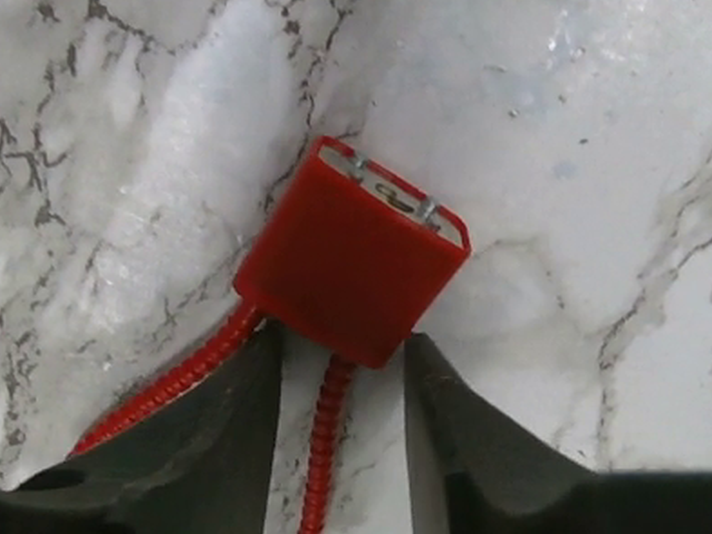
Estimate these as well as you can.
[request] Range to the spot at (383,96) in millimeters? Number only.
[reply] 134
[request] What's the camera's distance to the spot at (591,308) in millimeters? Number only.
[reply] 151
[request] distance camera the spot at (412,134)
In millimeters, please. Number only.
[reply] 136
[request] Distance from camera to the spot at (131,125): does it exceed 90 millimeters? Reply YES or NO.
[reply] YES
